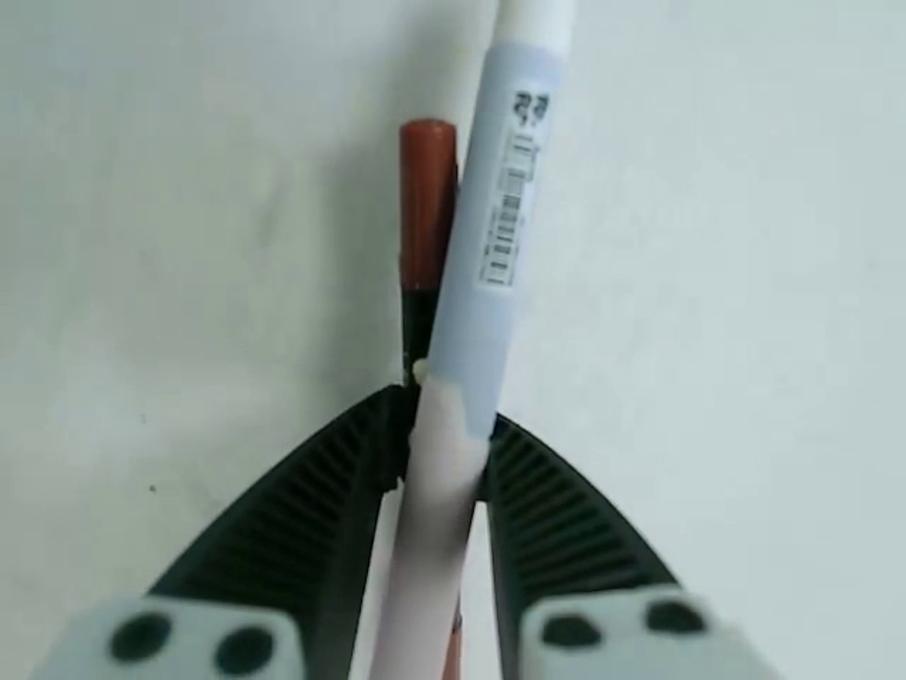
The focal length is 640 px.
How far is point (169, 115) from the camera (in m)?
0.12
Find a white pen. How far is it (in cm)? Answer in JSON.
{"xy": [489, 213], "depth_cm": 10.3}
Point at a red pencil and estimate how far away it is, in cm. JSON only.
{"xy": [428, 186], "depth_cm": 11.0}
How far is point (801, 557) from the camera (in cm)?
16.6
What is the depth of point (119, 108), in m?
0.12
